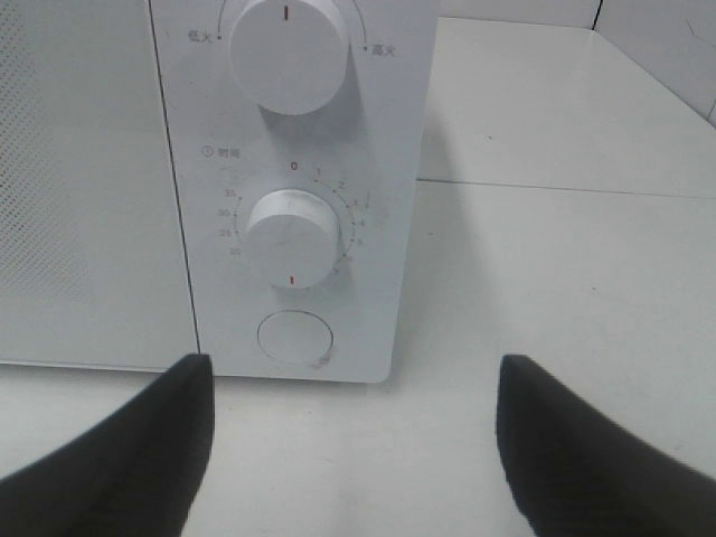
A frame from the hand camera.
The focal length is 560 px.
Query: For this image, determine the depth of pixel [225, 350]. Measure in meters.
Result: 0.270m
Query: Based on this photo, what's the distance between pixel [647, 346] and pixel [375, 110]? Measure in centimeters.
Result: 25.2cm
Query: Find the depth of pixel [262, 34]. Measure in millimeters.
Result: 171mm
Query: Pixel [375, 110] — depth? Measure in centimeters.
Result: 20.1cm
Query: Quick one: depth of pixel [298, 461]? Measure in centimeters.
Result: 26.1cm
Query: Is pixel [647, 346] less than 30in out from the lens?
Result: yes
